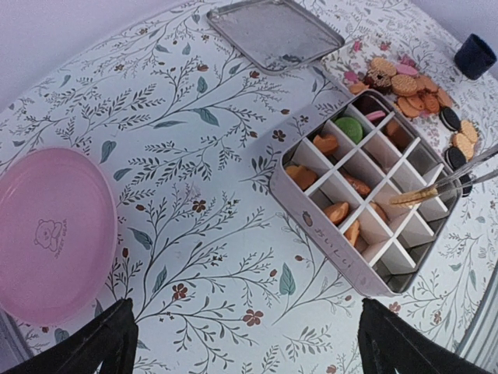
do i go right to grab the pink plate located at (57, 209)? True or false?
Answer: False
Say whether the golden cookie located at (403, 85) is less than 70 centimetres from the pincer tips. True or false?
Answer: True
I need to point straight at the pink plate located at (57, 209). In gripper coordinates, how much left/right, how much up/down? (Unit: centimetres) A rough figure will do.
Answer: Left: 22 centimetres, down: 5 centimetres
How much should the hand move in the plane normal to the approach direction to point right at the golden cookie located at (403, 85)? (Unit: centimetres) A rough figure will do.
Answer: Right: 25 centimetres, up: 8 centimetres
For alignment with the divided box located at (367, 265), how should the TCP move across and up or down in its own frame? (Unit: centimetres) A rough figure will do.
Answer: Right: 10 centimetres, down: 7 centimetres
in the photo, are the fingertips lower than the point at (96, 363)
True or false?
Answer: False
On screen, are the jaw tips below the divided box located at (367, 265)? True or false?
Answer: True
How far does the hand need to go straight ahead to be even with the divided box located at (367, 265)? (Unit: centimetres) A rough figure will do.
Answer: 9 centimetres
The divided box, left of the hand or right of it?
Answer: Right
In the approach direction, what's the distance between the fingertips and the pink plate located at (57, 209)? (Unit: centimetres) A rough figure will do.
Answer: 15 centimetres
